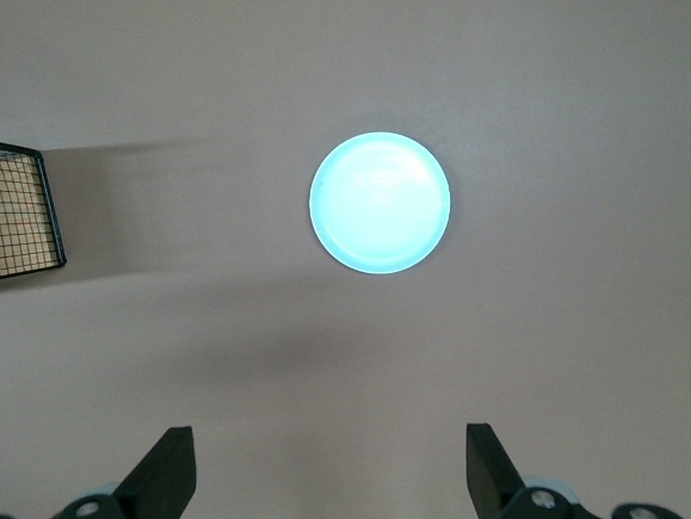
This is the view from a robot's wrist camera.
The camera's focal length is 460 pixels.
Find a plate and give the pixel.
(381,203)
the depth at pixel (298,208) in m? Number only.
0.628
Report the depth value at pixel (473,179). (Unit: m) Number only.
0.615
